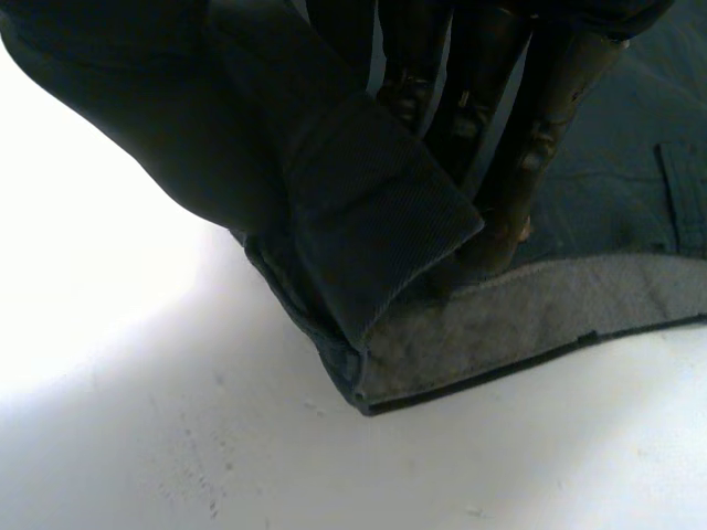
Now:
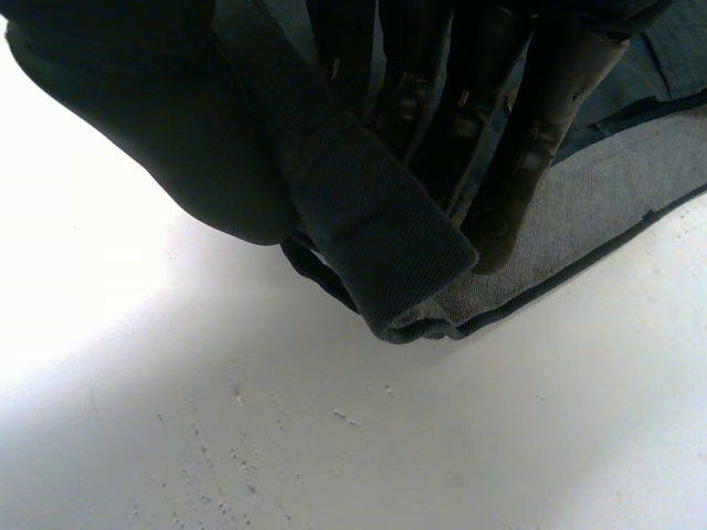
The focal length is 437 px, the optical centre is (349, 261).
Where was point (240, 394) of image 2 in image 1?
[223, 384]
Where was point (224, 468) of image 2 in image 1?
[206, 447]
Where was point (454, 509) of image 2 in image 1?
[407, 492]
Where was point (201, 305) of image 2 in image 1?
[191, 304]
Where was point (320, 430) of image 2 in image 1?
[292, 418]
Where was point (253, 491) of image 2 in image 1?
[229, 468]
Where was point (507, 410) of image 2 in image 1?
[463, 407]
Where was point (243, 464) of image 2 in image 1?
[222, 444]
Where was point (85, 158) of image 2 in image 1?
[92, 167]
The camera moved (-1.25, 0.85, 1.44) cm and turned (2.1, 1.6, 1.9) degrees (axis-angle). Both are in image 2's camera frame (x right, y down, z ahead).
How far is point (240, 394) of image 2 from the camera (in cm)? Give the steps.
In image 1: (223, 384)
Lens distortion: small
Without the rotation = (223, 384) rotated by (-2.1, -1.6, -1.9) degrees = (213, 407)
Shift in x = 213 - 240 = -27 px
Pixels from centre = 213 - 349 = -136 px
Depth = (focal length * move right - pixels from centre * move ahead) / shift = (437 * (-1.25) - (-136) * 1.44) / (-27) = (-546.25 - (-195.84)) / (-27) = -350.41 / (-27) = 13.0 cm
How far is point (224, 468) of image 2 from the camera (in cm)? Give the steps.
In image 1: (206, 447)
Lens distortion: small
Without the rotation = (206, 447) rotated by (-2.1, -1.6, -1.9) degrees = (197, 473)
Shift in x = 197 - 224 = -27 px
Pixels from centre = 197 - 349 = -152 px
Depth = (focal length * move right - pixels from centre * move ahead) / shift = (437 * (-1.25) - (-152) * 1.44) / (-27) = (-546.25 - (-218.88)) / (-27) = -327.37 / (-27) = 12.1 cm
